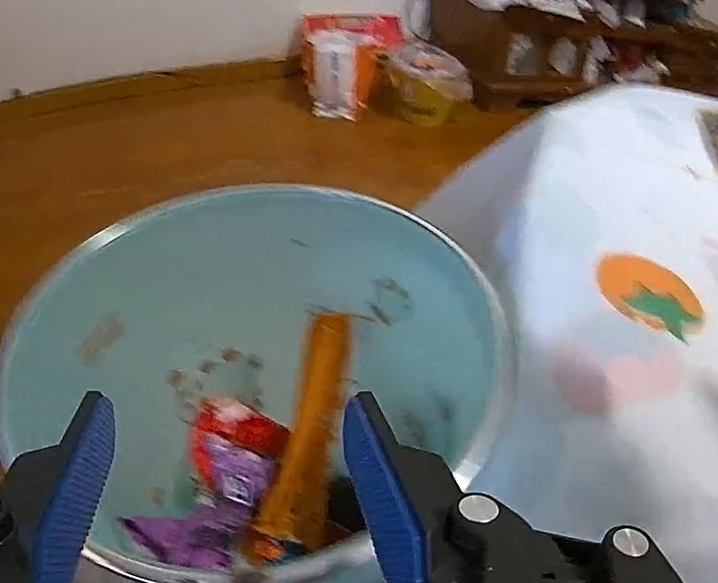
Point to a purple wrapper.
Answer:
(200, 527)

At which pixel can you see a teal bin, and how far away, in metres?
[403,245], 0.295 metres

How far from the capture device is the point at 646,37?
187.5cm

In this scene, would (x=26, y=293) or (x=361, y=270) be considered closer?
(x=361, y=270)

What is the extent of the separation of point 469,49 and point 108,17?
1.312 meters

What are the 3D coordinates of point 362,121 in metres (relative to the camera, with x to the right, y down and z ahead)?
(0.024, -0.553, 1.734)

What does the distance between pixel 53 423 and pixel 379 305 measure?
194 mm

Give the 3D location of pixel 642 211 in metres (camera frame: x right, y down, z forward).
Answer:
(0.180, -0.046, 0.306)

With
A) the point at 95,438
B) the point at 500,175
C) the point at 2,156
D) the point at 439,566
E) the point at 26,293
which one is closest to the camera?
the point at 439,566

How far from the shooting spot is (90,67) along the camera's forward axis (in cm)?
172.2

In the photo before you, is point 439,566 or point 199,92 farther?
point 199,92

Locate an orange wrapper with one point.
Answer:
(309,422)

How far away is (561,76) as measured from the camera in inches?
73.95

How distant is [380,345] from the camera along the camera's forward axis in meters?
0.335

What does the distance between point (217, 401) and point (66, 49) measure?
183.9cm

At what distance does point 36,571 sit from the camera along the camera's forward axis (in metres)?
0.058

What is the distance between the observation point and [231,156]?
1.537 metres

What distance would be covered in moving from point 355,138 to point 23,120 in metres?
1.225

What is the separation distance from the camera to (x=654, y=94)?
0.464 m

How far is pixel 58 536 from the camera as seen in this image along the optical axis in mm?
69
